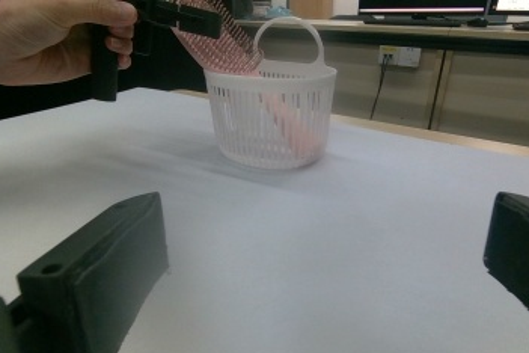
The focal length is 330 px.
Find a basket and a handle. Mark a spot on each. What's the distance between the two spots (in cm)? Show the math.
Basket: pixel (272, 106), depth ~ 29.9 cm
Handle: pixel (103, 56), depth ~ 31.0 cm
Difference across the image ~ 17.0 cm
Depth difference = 31.0 - 29.9 = 1.1 cm
Distance = sqrt(difference across the image**2 + depth difference**2) = sqrt(17.0**2 + 1.1**2) = 17.0 cm
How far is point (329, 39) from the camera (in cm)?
149.9
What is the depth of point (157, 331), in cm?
17.5
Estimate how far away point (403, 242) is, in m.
0.24
